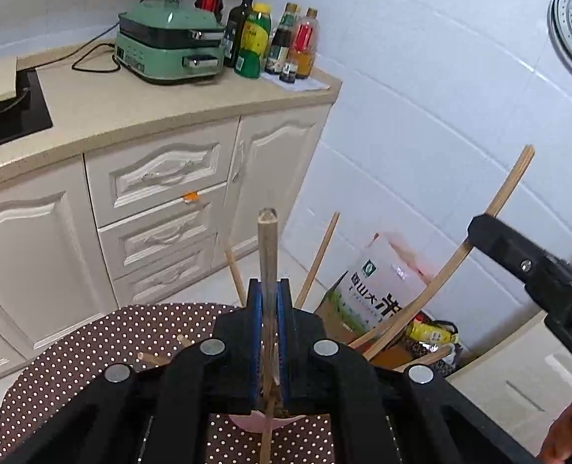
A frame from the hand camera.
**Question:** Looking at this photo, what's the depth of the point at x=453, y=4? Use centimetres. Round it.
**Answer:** Close to 57cm.

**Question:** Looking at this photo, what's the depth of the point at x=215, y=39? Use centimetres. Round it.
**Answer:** Close to 61cm.

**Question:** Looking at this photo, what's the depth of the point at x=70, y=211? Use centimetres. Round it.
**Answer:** Close to 52cm.

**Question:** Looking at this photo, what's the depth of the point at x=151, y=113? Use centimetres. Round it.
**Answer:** Close to 55cm.

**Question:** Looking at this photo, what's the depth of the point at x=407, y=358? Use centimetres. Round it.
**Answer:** Close to 90cm.

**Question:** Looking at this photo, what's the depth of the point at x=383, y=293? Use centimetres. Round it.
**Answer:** Close to 93cm.

